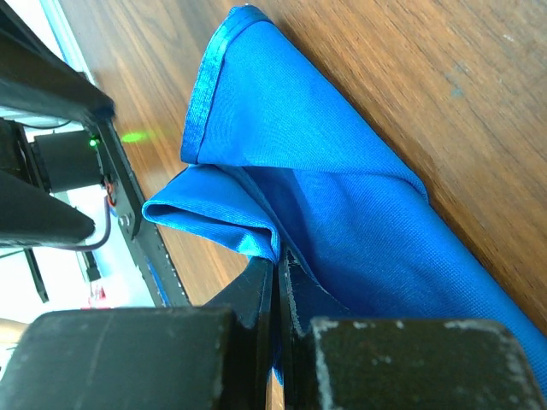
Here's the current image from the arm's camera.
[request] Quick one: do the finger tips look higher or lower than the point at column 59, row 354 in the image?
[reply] Higher
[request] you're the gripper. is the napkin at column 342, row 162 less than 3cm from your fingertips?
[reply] No
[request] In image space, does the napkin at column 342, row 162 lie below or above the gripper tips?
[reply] Above
